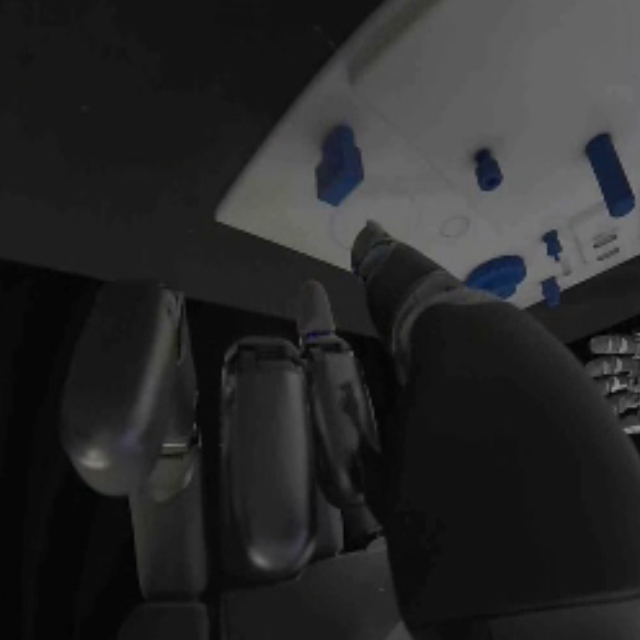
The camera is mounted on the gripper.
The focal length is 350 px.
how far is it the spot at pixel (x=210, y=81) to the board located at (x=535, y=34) about 13cm
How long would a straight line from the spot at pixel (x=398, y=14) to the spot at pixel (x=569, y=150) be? about 12cm
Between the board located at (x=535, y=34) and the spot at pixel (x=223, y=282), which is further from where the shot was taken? the spot at pixel (x=223, y=282)
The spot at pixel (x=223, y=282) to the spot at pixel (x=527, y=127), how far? about 23cm
